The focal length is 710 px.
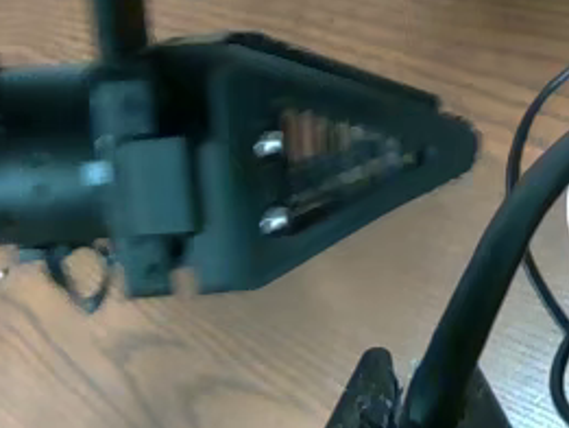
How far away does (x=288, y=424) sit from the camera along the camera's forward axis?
1.543 ft

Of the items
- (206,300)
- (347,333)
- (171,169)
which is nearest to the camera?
(171,169)

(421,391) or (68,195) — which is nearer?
(421,391)

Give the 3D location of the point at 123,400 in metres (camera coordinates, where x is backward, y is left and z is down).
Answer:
(-0.599, 0.123, 0.146)

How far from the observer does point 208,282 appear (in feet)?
0.642

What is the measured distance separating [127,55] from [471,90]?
247mm

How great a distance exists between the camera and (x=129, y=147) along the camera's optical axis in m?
0.183

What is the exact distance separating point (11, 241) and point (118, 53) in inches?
2.58

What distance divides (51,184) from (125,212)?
35mm

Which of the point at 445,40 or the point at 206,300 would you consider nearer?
the point at 445,40

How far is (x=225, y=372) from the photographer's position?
0.517m

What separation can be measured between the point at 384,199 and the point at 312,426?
0.287 m

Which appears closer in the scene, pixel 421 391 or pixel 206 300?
pixel 421 391

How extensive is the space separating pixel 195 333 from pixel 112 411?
0.117 m

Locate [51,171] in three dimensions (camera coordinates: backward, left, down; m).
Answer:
(-0.210, 0.064, -0.012)

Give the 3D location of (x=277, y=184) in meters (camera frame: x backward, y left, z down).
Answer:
(-0.199, 0.001, -0.008)

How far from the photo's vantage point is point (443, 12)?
0.411 metres

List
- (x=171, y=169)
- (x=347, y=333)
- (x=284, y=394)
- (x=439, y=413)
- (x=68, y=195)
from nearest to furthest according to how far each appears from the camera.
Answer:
1. (x=439, y=413)
2. (x=171, y=169)
3. (x=68, y=195)
4. (x=347, y=333)
5. (x=284, y=394)

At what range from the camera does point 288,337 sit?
47.7cm

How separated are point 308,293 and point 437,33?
18.5 centimetres

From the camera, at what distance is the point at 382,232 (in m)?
0.430

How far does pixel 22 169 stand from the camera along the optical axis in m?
0.210

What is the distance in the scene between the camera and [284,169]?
199 mm
